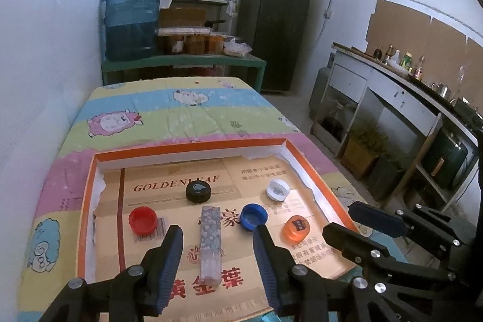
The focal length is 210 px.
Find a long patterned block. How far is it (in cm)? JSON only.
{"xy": [211, 245], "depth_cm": 18.7}
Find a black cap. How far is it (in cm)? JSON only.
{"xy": [198, 193], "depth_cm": 23.9}
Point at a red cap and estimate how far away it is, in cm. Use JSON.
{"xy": [142, 219], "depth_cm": 20.5}
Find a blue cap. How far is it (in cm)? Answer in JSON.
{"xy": [254, 216], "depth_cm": 23.3}
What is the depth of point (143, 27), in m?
0.722
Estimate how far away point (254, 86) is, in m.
1.077
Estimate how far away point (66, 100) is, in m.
0.360
